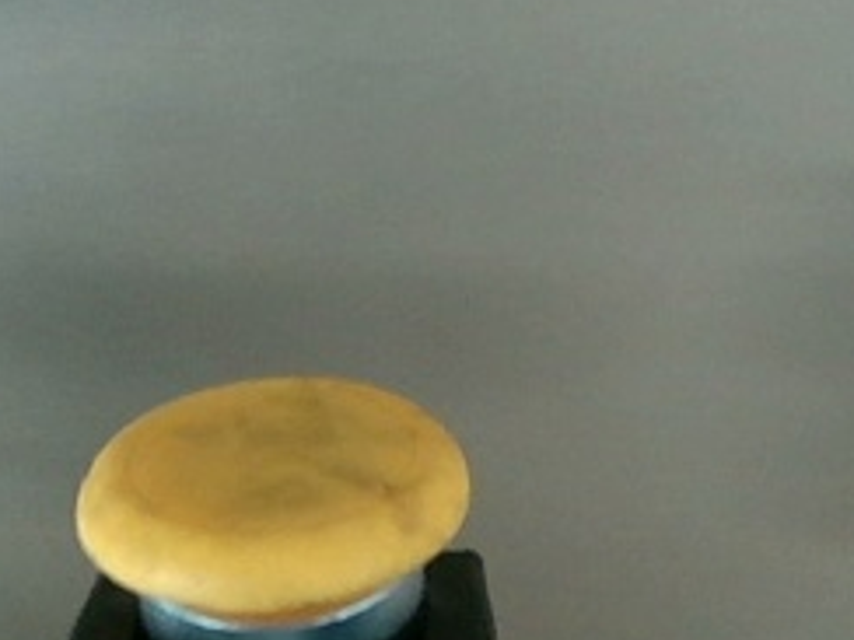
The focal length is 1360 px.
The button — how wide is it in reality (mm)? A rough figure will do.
About 40 mm
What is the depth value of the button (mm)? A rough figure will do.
About 136 mm
